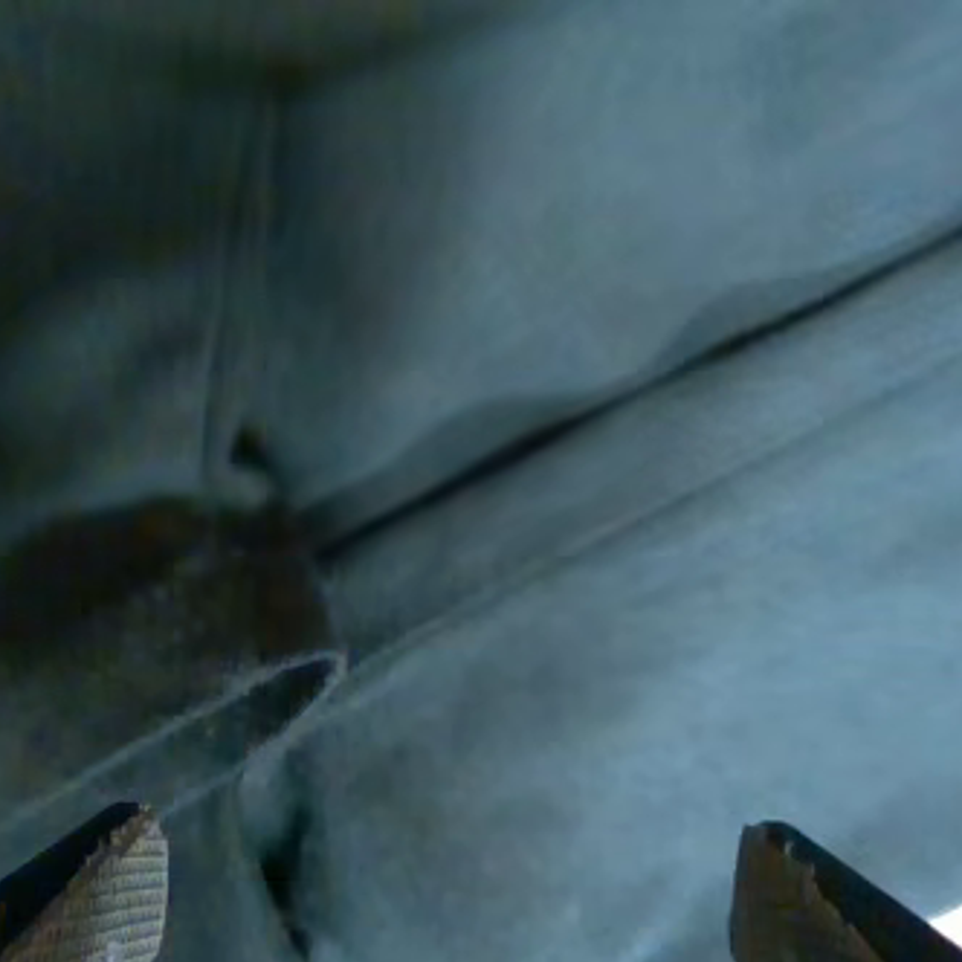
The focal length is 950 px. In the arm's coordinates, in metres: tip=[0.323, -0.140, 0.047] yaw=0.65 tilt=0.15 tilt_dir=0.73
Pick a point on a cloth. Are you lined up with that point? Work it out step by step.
Cloth: pixel (772, 343)
Where the gripper would land: (400, 596)
Gap right in the picture ≈ 0.055 m
Gap up in the picture ≈ 0.037 m
Picture right, in the arm's axes = (cos(yaw), sin(yaw)) = (cos(0.65), sin(0.65)) = (0.796, 0.605)
Picture up, in the arm's axes = (-sin(yaw), cos(yaw)) = (-0.605, 0.796)
Move = gap right × picture right + gap up × picture up = 0.055 × (0.796, 0.605) + 0.037 × (-0.605, 0.796) = (0.021, 0.063) m
New position = tip + move = (0.323, -0.140) + (0.021, 0.063) = (0.344, -0.077) m
Length of the move = √(0.021² + 0.063²) = 0.066 m
Lined up (within 0.02 m)? 0.066 ≥ 0.02, so no
